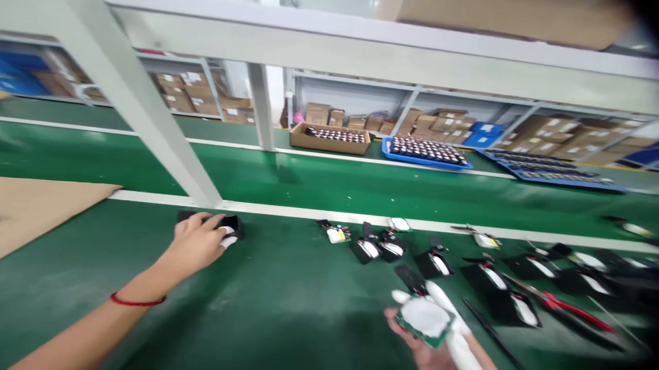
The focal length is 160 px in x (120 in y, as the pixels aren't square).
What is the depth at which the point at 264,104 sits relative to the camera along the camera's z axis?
0.596m

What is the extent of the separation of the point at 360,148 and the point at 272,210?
0.589 metres

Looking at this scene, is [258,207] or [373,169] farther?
[373,169]

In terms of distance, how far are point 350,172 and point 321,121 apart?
2.855 m

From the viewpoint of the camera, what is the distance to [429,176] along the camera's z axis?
0.702m

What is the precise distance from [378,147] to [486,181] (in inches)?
21.13

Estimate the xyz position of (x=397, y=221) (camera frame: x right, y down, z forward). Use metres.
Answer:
(0.192, 0.136, 0.436)

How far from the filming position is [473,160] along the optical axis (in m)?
0.918

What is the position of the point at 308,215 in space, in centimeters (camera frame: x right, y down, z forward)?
(-4.8, 11.3, 43.5)

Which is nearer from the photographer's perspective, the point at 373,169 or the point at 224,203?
the point at 224,203

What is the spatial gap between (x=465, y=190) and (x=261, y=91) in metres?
0.915

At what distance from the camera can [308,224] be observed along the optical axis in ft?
1.355

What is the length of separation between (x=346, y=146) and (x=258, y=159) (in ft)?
1.391

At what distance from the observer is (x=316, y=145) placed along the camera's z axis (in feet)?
2.654

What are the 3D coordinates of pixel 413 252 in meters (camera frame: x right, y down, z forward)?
(0.206, 0.215, 0.382)

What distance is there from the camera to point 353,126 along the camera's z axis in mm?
2990

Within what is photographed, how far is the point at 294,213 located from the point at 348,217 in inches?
5.83

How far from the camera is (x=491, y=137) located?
10.046 feet

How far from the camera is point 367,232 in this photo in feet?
1.121

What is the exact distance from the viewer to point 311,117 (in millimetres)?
3015
